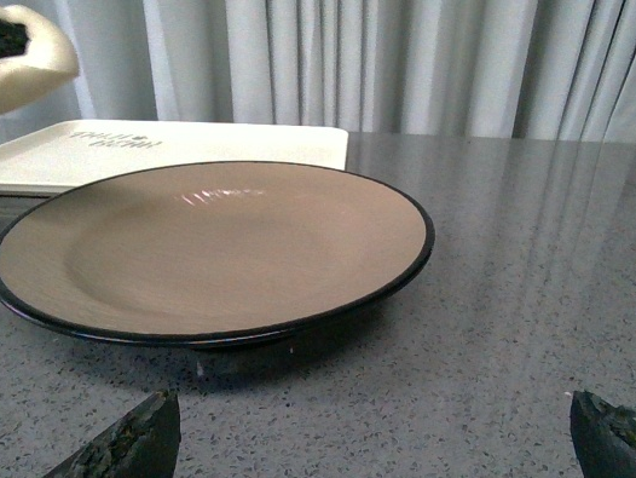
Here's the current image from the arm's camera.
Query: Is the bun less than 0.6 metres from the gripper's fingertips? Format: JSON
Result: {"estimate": true}
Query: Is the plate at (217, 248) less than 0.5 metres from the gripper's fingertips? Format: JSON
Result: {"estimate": true}
